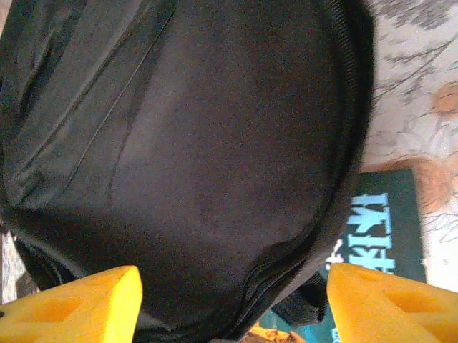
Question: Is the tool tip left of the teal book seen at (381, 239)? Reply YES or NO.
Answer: YES

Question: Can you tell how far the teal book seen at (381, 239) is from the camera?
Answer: about 6.8 inches

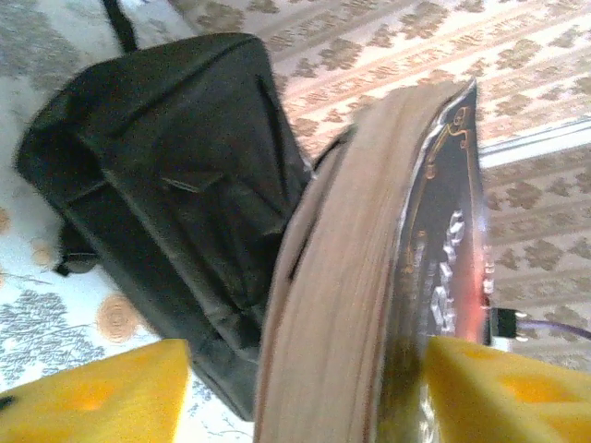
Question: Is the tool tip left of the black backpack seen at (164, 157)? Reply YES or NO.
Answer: NO

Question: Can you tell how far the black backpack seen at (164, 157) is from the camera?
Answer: about 9.9 inches

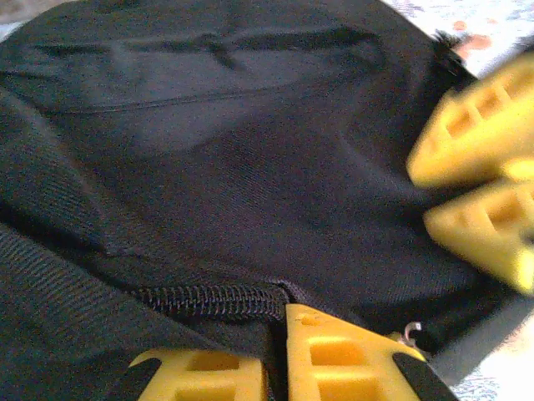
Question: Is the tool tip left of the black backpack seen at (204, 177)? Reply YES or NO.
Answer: NO

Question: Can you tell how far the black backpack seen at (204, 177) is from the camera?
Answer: about 7.0 inches

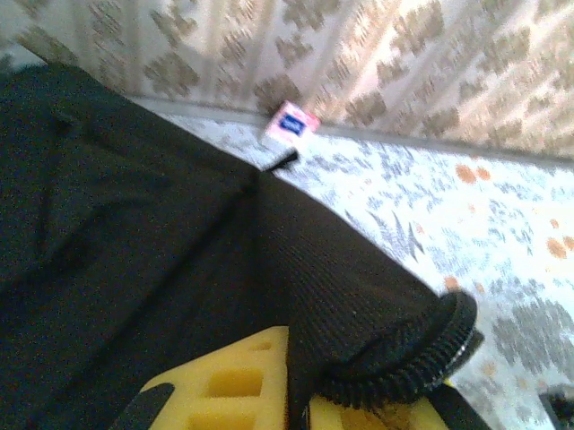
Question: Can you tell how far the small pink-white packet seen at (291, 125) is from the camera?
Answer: about 18.2 inches

